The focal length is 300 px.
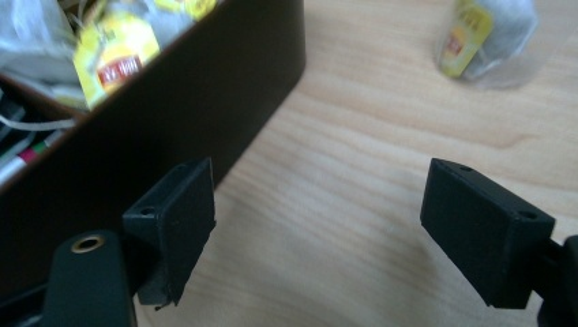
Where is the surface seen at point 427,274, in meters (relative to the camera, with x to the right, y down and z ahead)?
(0.047, 0.038, 0.100)

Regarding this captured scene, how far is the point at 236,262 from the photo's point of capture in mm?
109

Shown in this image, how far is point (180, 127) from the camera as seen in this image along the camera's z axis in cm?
9.4

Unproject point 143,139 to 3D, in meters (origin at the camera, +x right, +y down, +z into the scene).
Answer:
(-0.041, -0.007, 0.083)

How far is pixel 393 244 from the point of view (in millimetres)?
107

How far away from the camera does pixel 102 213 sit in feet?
0.260

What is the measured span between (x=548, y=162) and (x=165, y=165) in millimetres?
146

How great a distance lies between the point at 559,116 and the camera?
0.130 meters

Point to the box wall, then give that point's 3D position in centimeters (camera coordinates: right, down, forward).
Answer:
(205, 102), at (-2.8, -2.0, 10.0)

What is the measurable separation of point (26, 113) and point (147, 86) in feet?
0.215

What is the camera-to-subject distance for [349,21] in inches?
7.29

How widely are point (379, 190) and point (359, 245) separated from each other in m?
0.025

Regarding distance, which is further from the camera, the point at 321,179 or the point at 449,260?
the point at 321,179

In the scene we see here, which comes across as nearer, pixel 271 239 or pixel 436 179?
pixel 436 179

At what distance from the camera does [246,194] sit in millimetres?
124

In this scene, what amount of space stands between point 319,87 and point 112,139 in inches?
4.17

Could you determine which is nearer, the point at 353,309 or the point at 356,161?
the point at 353,309

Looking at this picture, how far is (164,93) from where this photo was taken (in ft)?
0.273
